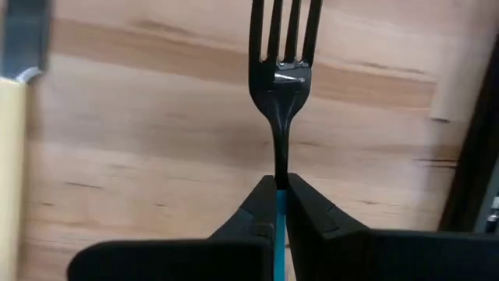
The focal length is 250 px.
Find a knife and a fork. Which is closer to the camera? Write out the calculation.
Knife: pixel (26, 16), depth: about 12.4 cm
Fork: pixel (279, 77), depth: about 9.6 cm
Depths: 9.6 < 12.4
Answer: fork
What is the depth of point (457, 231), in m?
0.159
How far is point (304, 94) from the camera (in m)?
0.097
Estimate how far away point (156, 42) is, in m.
0.132
